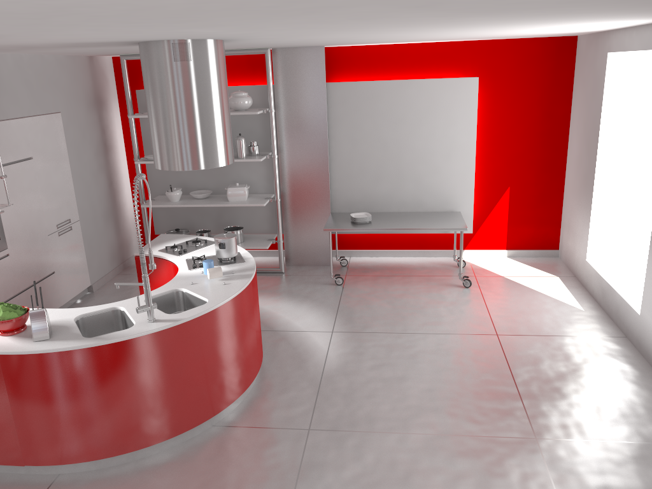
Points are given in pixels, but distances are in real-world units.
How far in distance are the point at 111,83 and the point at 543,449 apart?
20.3 feet

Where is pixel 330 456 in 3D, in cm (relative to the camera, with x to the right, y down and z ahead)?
(3, 135, 360)

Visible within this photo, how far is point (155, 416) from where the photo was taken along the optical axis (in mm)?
3587

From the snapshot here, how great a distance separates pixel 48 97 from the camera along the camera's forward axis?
5699 millimetres

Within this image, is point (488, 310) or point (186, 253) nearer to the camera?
point (186, 253)

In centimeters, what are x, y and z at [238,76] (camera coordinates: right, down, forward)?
(-106, -205, 686)

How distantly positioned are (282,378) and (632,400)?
2596 millimetres

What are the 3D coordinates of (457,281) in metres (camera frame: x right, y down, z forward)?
(1.49, 0.42, 6.39)

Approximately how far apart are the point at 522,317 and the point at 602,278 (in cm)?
91

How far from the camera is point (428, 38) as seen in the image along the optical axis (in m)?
5.51

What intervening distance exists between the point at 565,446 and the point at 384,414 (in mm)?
1187

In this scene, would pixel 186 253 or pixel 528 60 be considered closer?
pixel 186 253

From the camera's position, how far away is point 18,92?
524cm

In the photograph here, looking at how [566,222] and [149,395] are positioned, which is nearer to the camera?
[149,395]

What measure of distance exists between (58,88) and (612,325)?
19.5 ft

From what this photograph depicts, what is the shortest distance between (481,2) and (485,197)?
15.6 ft

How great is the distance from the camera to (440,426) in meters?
3.86

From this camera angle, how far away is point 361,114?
6527 millimetres

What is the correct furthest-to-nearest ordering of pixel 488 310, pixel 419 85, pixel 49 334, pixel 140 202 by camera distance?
pixel 140 202 > pixel 419 85 > pixel 488 310 > pixel 49 334

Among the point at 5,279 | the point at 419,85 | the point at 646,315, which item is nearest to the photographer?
the point at 646,315

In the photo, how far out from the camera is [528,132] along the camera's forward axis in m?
6.65

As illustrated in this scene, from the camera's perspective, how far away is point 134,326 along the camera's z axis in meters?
3.50

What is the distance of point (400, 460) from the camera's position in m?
3.54
